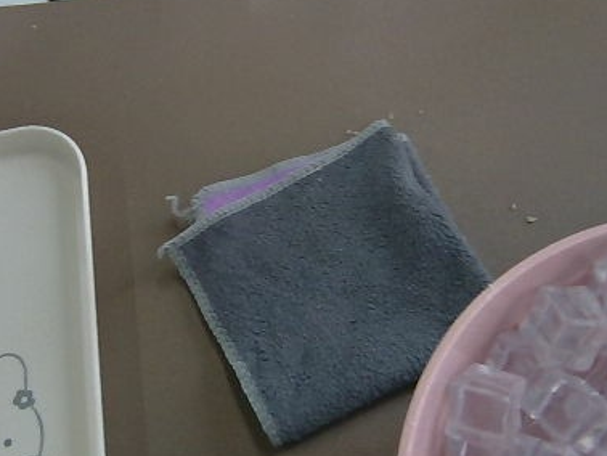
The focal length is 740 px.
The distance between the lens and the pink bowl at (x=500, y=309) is 26 centimeters.
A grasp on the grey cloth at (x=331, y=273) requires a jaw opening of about 12 centimeters.
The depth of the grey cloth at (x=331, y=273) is 35 centimeters.
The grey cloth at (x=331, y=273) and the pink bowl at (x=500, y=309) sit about 11 centimeters from each other.
